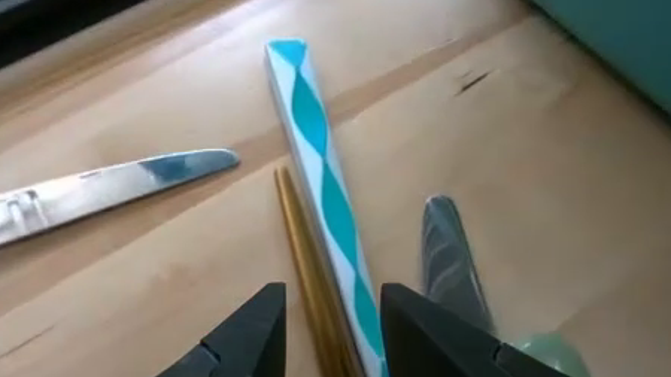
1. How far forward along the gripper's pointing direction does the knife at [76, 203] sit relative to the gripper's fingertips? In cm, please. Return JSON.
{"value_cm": 4.5}
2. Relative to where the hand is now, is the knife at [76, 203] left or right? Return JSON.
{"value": "left"}
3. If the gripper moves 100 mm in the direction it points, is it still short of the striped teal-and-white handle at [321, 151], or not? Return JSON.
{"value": false}
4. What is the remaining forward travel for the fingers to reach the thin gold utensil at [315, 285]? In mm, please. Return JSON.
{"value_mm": 23}
